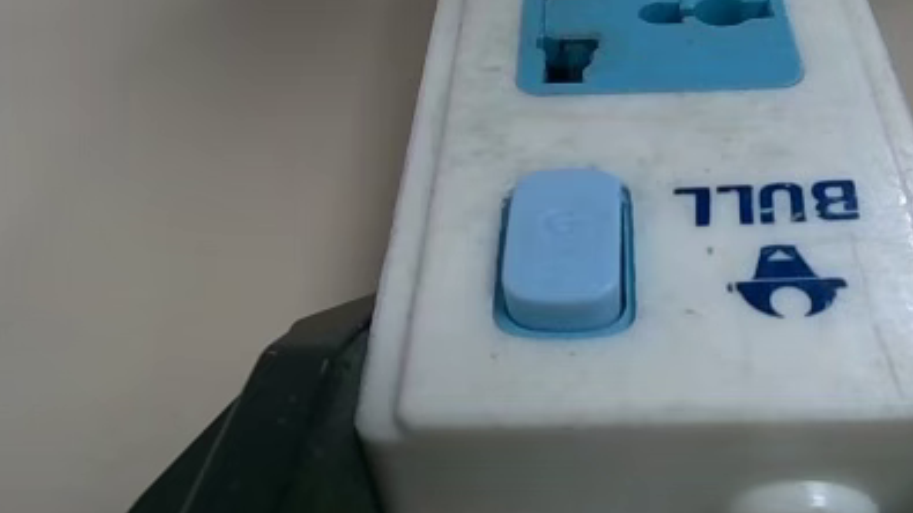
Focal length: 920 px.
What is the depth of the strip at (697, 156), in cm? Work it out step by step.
Actual span ≈ 5.9 cm
Endpoints: (388, 255), (901, 91)
Span in the image = √((901 − 388)² + (255 − 91)²) = 539 px
Depth = focal length × actual span / span in the image = 920 × 5.9 / 539 = 10.1 cm
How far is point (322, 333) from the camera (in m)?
0.085
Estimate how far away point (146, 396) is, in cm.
11.5
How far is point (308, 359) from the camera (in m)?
0.079
